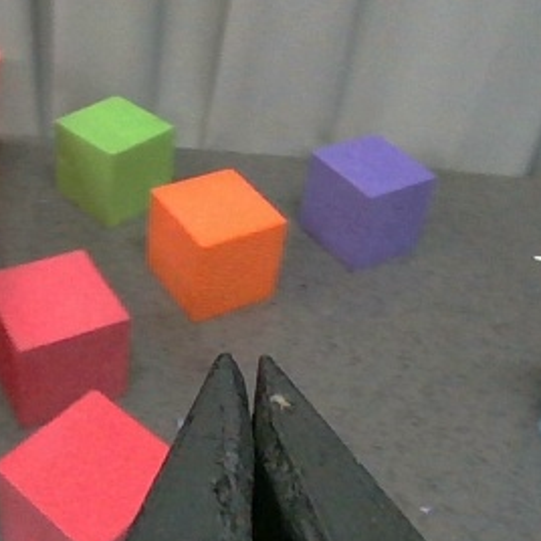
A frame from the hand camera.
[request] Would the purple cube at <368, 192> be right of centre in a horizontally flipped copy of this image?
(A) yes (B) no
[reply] (B)
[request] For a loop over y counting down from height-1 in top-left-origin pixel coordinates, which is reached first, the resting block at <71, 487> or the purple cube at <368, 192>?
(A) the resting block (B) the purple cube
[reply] (A)
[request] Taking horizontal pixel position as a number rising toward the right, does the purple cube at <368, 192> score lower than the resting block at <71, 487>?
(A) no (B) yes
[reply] (A)
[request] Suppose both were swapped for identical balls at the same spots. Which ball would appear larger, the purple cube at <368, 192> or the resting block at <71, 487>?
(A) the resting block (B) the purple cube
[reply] (A)
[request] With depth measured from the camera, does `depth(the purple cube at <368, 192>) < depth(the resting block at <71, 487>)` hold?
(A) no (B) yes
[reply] (A)
